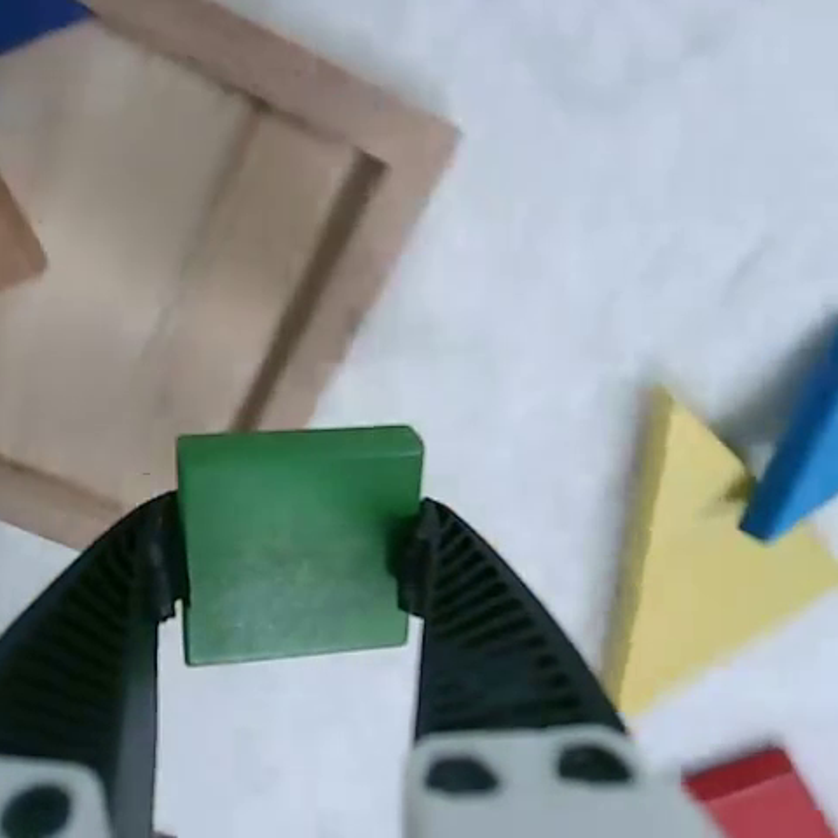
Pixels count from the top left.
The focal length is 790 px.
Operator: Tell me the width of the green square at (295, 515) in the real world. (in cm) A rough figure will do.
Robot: Approx. 3cm
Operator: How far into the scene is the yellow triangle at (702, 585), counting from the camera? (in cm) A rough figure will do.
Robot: Approx. 18cm
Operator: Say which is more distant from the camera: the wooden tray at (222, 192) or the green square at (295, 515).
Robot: The wooden tray
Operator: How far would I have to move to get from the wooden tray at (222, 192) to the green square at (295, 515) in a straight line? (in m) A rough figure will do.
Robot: Approx. 0.07m
